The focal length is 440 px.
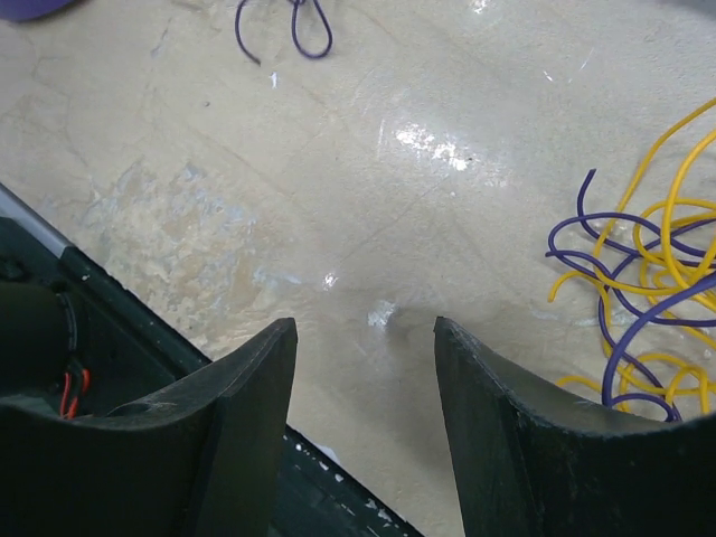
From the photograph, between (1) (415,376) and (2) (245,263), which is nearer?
(1) (415,376)

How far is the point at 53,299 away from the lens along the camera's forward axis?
0.242 meters

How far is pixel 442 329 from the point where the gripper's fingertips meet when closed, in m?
0.028

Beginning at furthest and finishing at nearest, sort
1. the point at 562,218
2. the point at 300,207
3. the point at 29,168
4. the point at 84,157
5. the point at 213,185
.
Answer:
1. the point at 29,168
2. the point at 84,157
3. the point at 213,185
4. the point at 300,207
5. the point at 562,218

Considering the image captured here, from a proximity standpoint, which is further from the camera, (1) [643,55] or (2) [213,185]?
(2) [213,185]

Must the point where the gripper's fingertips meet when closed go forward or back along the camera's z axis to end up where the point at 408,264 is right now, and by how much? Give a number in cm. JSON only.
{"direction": "forward", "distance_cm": 4.2}

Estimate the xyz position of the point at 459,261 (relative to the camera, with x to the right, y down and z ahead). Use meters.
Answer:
(0.038, -0.006, 0.183)

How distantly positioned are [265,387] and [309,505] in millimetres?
121

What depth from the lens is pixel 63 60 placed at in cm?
28.8

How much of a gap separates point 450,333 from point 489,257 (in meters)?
0.065

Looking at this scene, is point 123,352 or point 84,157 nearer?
point 123,352

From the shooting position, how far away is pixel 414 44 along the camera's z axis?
196mm

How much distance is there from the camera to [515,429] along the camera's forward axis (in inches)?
2.68

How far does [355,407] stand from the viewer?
0.648ft

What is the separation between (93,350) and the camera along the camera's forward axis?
9.94 inches

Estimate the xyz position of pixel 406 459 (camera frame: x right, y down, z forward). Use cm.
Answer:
(1.7, 7.9, 18.7)

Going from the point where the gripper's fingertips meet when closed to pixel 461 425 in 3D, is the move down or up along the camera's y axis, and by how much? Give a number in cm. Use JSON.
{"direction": "down", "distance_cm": 1.9}

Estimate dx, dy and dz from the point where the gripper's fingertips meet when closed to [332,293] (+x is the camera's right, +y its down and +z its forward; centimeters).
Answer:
(-1.4, -0.9, 5.5)

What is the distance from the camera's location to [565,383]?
166 mm

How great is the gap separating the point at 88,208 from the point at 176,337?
107 mm

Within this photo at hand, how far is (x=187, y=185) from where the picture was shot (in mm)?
242

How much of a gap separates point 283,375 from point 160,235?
0.518ft

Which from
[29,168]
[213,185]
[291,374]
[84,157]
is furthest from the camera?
[29,168]

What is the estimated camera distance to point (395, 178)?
0.196m

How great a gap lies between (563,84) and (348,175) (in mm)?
96

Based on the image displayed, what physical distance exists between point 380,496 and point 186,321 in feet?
0.439

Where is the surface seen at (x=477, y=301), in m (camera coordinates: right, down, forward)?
(0.045, 0.011, 0.180)
